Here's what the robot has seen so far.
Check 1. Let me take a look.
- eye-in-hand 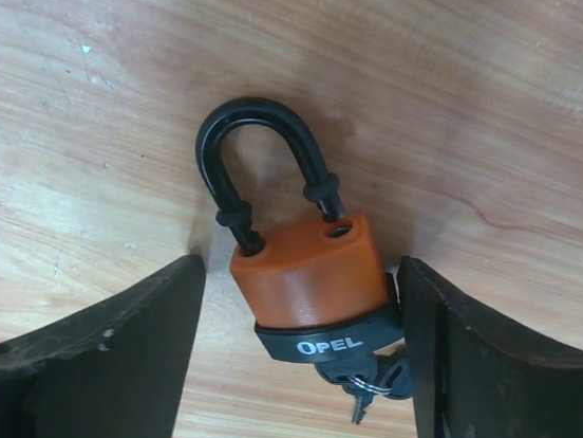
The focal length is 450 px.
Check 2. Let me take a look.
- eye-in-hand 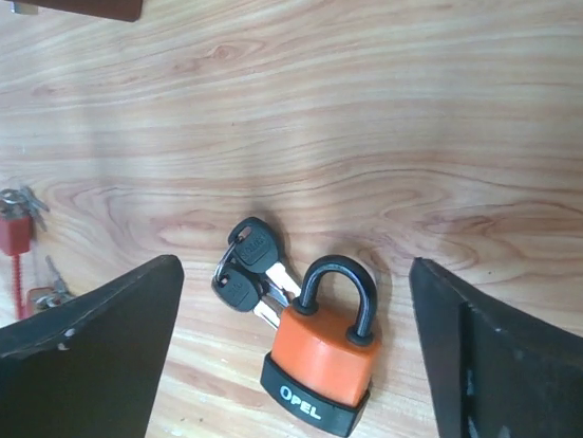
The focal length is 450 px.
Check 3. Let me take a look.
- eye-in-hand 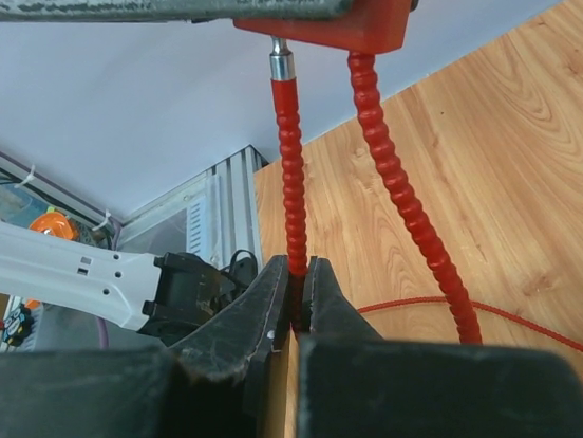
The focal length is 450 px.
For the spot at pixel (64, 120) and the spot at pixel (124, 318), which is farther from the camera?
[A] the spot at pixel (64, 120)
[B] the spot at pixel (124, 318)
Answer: [A]
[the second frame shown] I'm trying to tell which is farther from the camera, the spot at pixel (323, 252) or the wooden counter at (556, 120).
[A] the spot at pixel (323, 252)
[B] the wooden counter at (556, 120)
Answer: [A]
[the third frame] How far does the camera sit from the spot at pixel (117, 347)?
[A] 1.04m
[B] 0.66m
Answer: [B]
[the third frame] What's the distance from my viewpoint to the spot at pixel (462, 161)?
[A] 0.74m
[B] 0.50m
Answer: [B]
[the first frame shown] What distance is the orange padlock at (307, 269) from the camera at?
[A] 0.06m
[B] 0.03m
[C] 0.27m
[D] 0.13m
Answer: [D]
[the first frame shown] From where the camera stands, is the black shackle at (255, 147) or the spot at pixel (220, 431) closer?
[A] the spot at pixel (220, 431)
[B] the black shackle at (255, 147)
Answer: [B]
